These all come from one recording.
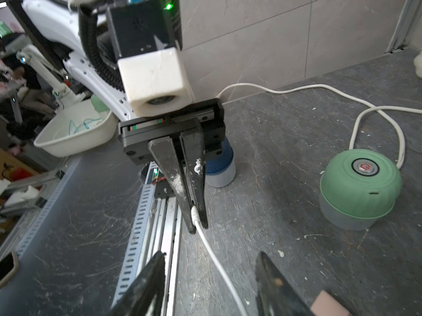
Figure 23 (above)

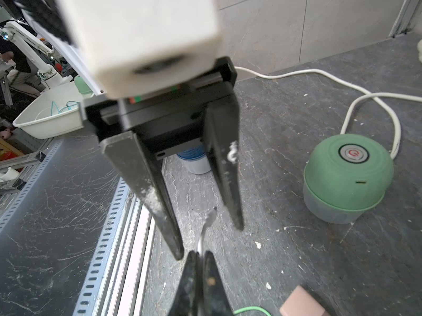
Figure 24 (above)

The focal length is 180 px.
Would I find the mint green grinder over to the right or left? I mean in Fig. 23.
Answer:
Right
